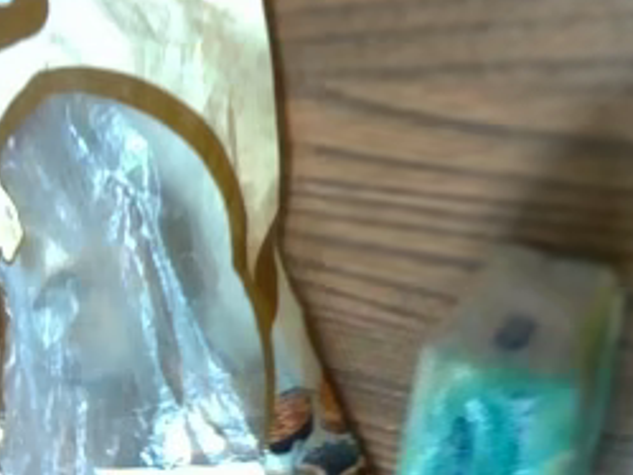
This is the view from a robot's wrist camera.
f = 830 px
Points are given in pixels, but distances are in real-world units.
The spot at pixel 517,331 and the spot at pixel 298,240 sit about 3 inches from each other.
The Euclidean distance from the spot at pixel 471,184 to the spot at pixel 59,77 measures 4 inches.
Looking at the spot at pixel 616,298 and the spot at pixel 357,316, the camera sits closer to the spot at pixel 616,298.
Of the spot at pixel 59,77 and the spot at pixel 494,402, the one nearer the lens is the spot at pixel 494,402.
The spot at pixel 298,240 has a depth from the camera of 8 inches.
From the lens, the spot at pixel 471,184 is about 7 inches away.
